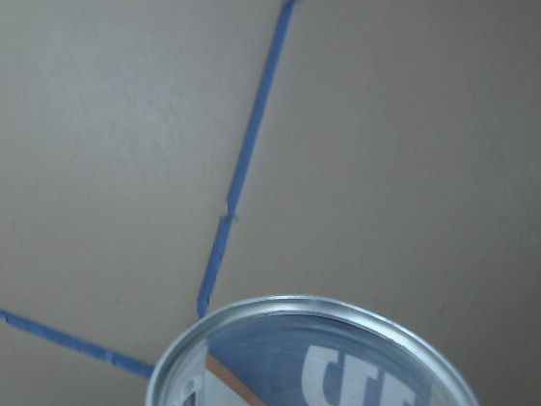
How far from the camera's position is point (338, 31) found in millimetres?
328

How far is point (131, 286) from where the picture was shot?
0.339 m

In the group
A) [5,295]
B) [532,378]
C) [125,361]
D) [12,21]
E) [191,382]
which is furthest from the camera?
[12,21]

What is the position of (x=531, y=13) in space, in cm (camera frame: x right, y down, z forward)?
(17.7, -12.8, 30.3)

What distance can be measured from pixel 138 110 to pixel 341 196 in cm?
17.3

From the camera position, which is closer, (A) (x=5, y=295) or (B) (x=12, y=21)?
(A) (x=5, y=295)

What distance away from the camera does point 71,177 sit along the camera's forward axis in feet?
1.174

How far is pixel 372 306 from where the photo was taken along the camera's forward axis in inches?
11.97

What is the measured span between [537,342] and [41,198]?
0.372 metres

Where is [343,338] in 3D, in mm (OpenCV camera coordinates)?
(24, 44, 145)

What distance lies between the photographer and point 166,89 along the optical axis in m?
0.350

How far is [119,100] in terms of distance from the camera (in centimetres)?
35.7

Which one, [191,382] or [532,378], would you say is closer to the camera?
[191,382]

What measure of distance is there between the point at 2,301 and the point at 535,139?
41.3cm

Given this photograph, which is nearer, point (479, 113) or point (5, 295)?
point (479, 113)

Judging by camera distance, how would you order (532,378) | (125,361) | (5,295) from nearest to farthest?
1. (532,378)
2. (125,361)
3. (5,295)

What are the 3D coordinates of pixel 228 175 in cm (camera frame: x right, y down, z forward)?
(-3.2, -2.0, 33.3)

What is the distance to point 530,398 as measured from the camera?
0.917 ft

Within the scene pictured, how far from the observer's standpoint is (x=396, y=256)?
30.5 centimetres

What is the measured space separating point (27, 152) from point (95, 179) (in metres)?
0.069

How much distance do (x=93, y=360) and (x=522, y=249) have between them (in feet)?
1.024

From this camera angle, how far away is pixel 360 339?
0.145 metres

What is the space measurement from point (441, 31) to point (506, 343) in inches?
8.38
